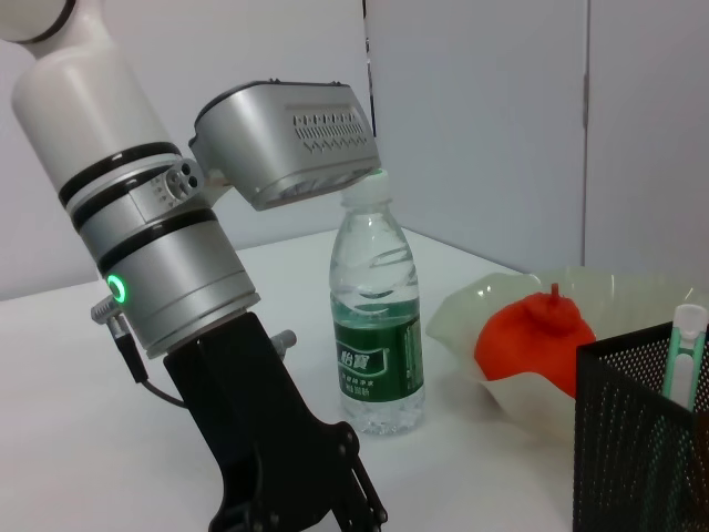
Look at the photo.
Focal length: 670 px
Operator: If I'm looking through this camera, how far away is the spot at (x=70, y=234)? In inches, please. Number only.
Robot: 33.0
Operator: How far is the spot at (x=474, y=52) from where the picture was taken? In inches, please. Number only.
Robot: 29.1
Operator: Quick one: depth of the spot at (x=633, y=128)? In inches, please. Number only.
Robot: 22.6
Operator: Which is farther out, the spot at (x=301, y=286) or the spot at (x=659, y=47)?
Robot: spot at (x=301, y=286)
Operator: Checking: how far is the spot at (x=521, y=192) from my camera right now? In inches, please. Number only.
Robot: 28.4
Operator: Depth reading at the spot at (x=531, y=313)? In inches, please. Number only.
Robot: 18.7
